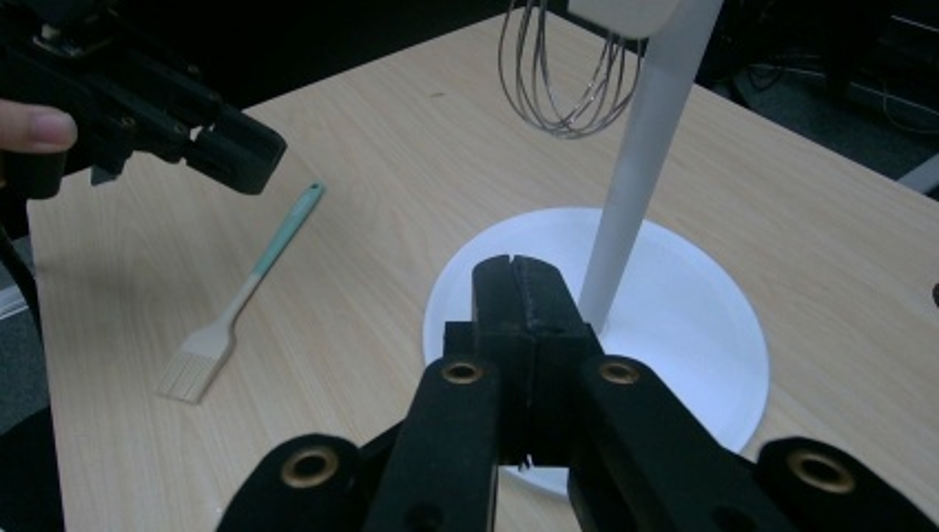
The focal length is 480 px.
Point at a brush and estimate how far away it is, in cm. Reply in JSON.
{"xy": [200, 357], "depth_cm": 30.7}
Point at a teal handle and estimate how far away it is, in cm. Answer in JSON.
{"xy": [308, 200], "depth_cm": 39.8}
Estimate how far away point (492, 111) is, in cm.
47.8
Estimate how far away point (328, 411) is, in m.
0.287
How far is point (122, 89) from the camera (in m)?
0.233
